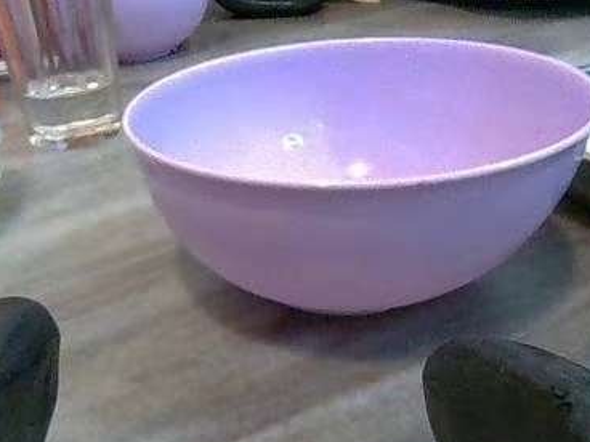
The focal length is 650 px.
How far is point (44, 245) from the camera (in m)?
0.28
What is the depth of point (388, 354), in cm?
19.8
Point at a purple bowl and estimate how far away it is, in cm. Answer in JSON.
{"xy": [359, 160], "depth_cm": 26.1}
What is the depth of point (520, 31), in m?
0.51
